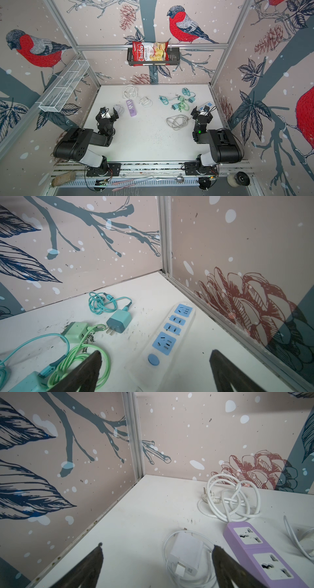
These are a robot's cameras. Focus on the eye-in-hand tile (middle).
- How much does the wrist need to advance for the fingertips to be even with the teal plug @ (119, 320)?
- 14.2 cm.
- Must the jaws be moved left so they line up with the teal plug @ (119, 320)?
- Yes.
